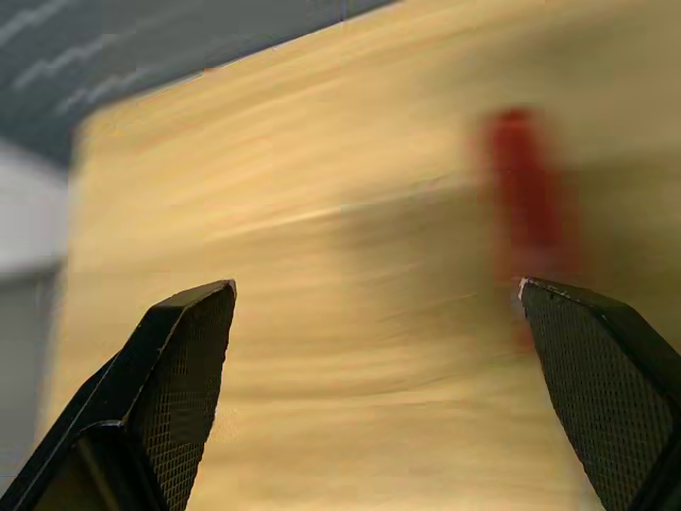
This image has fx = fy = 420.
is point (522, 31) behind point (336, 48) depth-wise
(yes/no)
no
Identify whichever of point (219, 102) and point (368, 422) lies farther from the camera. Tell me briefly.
That would be point (219, 102).
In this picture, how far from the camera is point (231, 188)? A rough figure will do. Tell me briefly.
Point (231, 188) sits about 21cm away.
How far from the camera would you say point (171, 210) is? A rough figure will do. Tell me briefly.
About 22cm from the camera.
